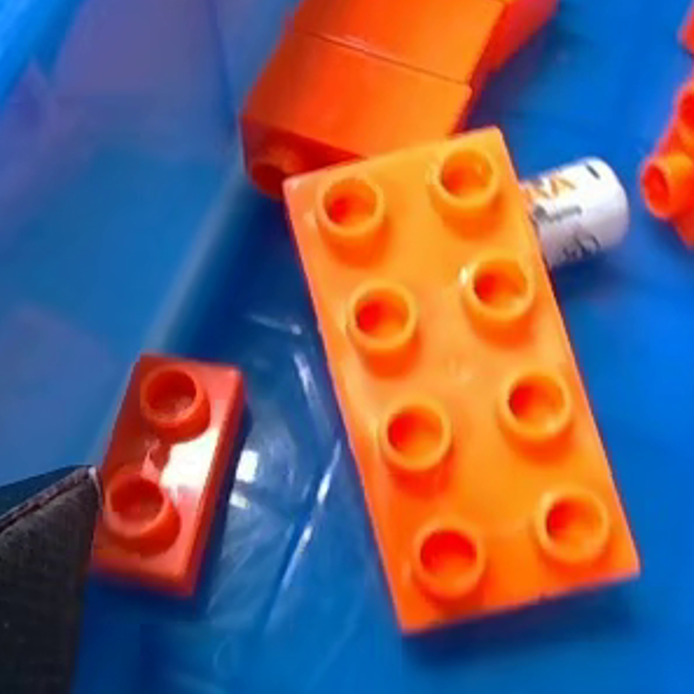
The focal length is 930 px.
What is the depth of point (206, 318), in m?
0.133
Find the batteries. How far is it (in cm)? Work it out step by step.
Location: (573, 206)
Endpoints: (565, 165), (595, 253)
Span in the image = sqrt((595 - 565)**2 + (253 - 165)**2) = 93 px
Real span ~ 1.3 cm
Depth = focal length * real span / span in the image = 930 * 1.3 / 93 = 13.0 cm
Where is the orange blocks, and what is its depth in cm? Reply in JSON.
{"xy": [463, 379], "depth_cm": 11.1}
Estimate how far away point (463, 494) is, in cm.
10.8
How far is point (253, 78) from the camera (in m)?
0.140
